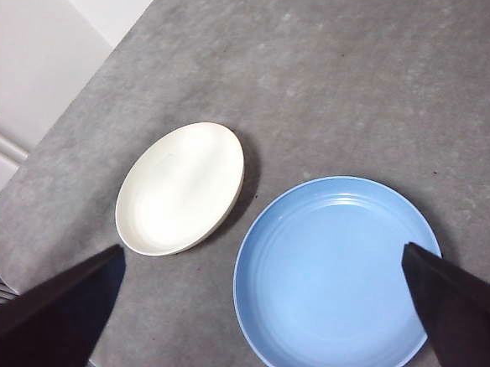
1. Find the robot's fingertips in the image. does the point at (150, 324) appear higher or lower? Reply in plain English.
The point at (150, 324) is lower in the image.
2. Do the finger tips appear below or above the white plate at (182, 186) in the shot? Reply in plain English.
The finger tips appear below the white plate at (182, 186) in the shot.
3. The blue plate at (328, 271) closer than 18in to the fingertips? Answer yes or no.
Yes.
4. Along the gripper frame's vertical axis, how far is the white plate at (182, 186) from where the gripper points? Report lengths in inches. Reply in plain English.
Shift 5.8in down.
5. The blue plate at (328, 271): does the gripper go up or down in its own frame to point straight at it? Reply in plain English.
Go down.
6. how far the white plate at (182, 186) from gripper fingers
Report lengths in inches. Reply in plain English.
16.5in in a straight line.
